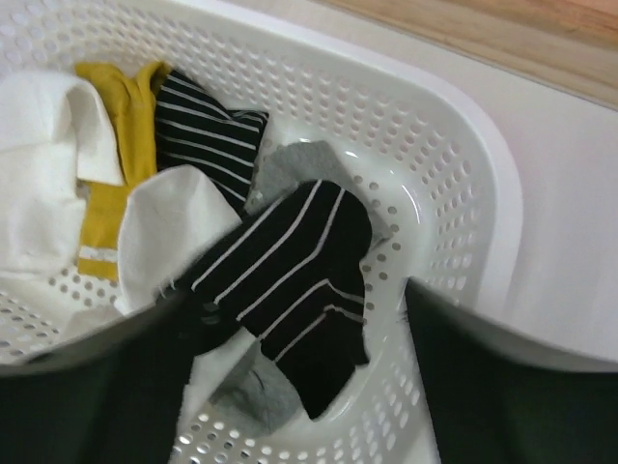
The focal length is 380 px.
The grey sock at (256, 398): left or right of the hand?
left
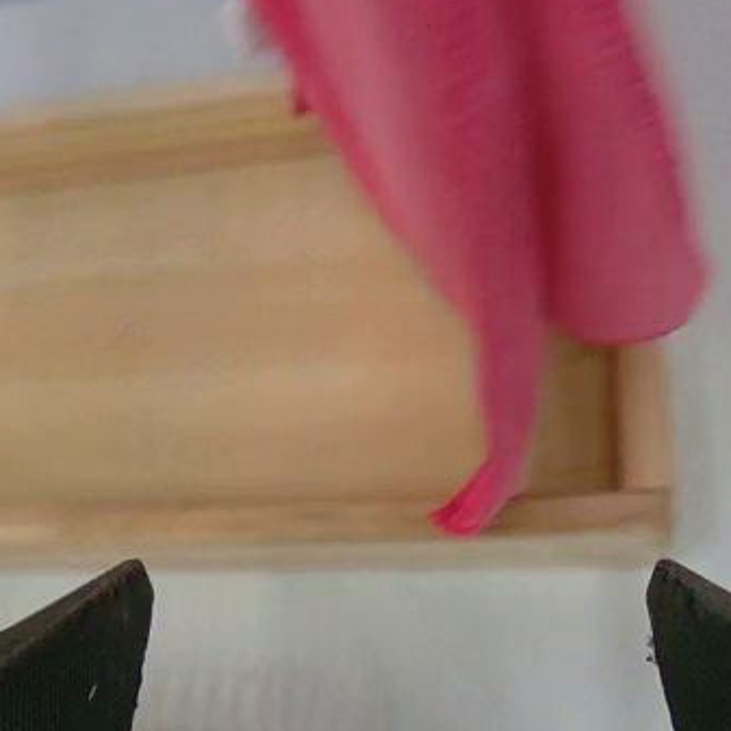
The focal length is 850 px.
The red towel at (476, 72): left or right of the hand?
right
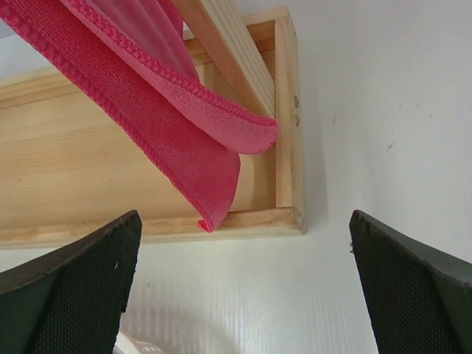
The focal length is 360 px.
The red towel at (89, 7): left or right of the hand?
left
